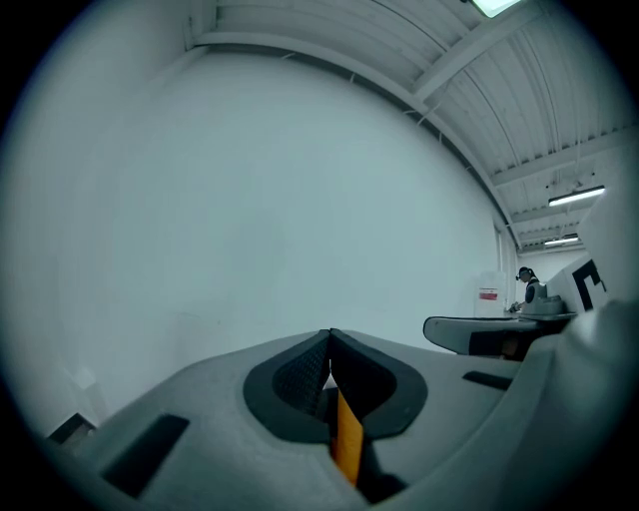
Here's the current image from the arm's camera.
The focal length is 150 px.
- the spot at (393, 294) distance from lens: 27.1 inches
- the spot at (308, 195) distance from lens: 22.5 inches
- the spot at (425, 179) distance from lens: 34.6 inches
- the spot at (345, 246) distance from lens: 24.3 inches
